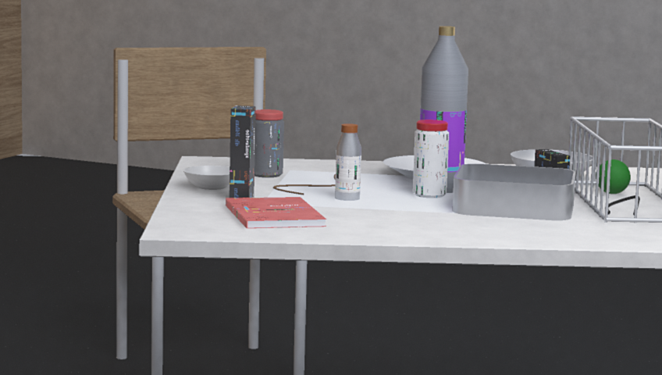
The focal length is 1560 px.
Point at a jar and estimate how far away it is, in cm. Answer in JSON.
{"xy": [268, 143], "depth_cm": 306.0}
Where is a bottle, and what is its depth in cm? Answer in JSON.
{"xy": [348, 164], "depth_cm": 285.0}
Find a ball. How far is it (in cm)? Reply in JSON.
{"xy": [616, 177], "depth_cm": 297.0}
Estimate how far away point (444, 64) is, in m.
2.93
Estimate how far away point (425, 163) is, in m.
2.90
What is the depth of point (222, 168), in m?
3.00
